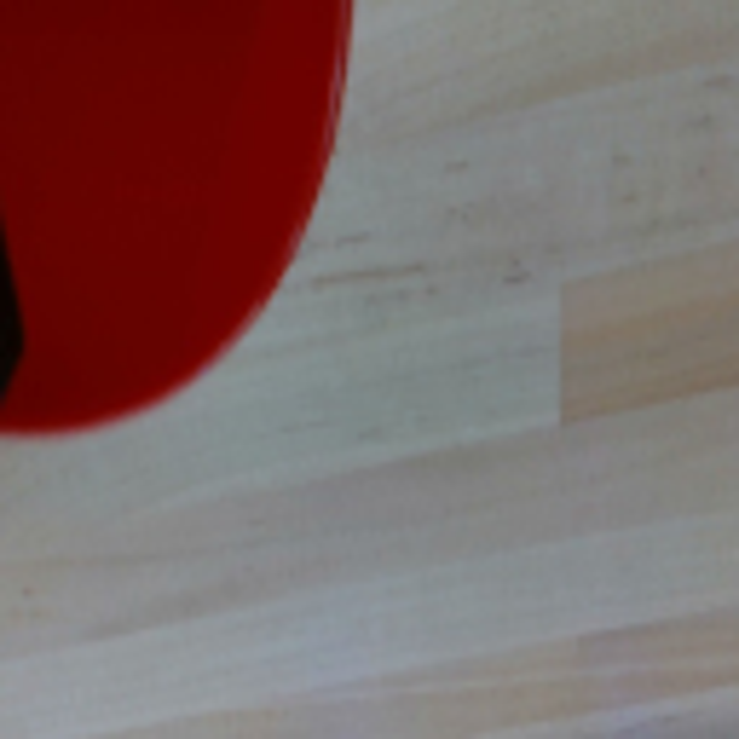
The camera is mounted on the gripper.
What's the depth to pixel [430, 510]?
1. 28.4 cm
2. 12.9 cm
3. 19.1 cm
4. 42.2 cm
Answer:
3
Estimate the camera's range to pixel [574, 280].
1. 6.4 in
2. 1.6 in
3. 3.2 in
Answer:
1
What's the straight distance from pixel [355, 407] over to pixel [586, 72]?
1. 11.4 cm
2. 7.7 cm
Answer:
2
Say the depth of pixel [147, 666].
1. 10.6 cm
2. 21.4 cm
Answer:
2
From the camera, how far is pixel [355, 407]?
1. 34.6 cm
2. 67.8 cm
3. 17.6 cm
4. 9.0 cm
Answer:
3
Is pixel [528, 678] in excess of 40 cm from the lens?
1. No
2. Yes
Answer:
1
